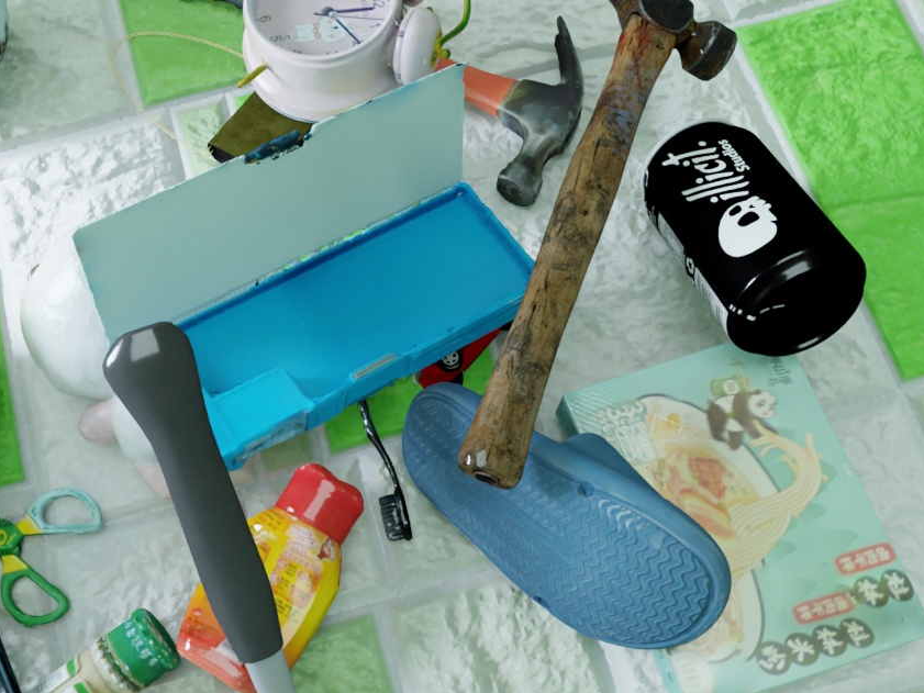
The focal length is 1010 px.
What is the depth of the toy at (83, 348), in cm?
61.8
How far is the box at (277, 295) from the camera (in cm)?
54.8
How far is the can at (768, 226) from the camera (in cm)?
60.3
